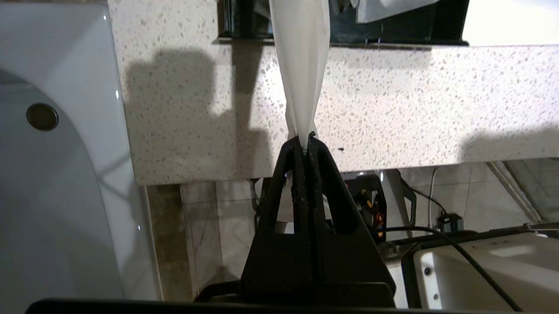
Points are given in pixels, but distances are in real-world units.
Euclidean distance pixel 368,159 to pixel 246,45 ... 17.4 cm.
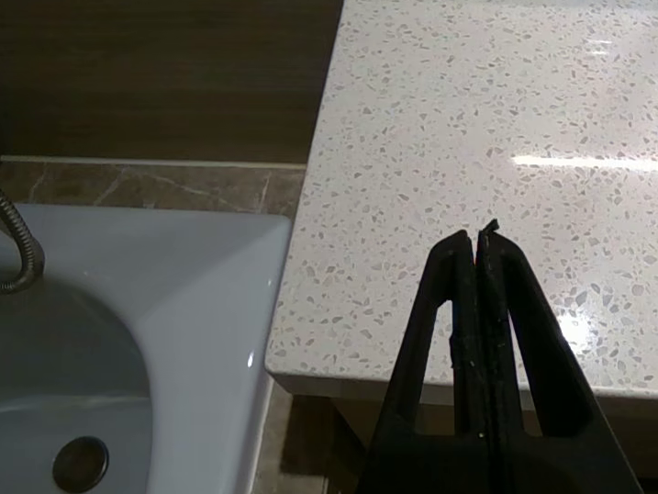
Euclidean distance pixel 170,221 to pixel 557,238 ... 43.7 cm.
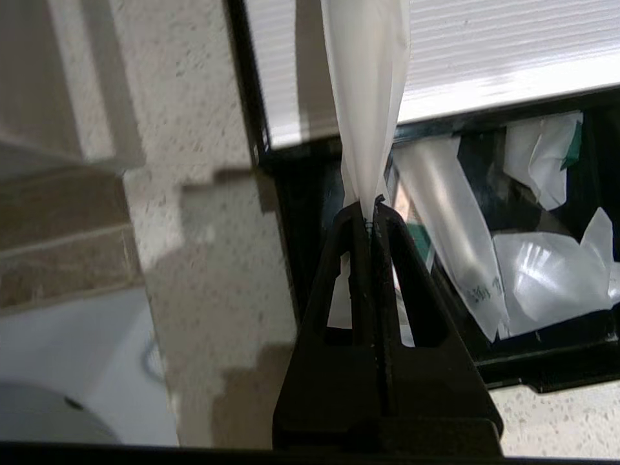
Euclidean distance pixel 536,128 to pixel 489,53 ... 5.7 cm.
